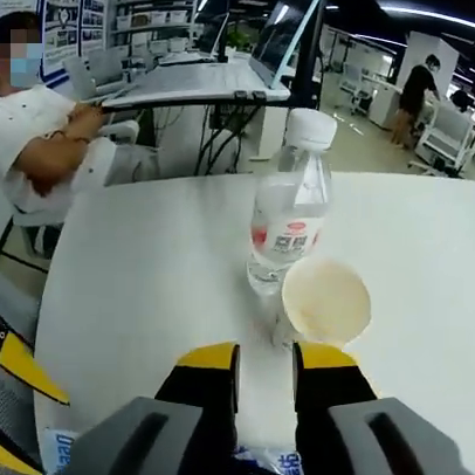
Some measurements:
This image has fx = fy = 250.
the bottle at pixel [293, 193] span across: 5.1 centimeters
